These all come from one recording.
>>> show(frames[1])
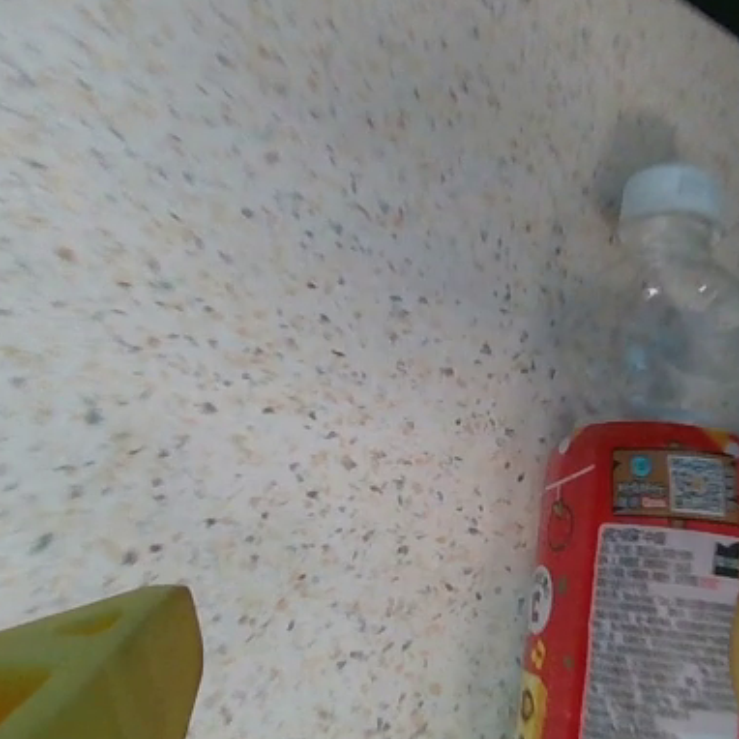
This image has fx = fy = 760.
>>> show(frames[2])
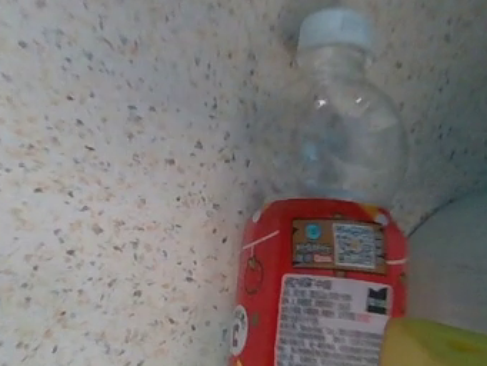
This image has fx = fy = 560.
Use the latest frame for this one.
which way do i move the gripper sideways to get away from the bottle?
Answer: left
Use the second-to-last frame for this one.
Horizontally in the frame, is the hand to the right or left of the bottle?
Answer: left
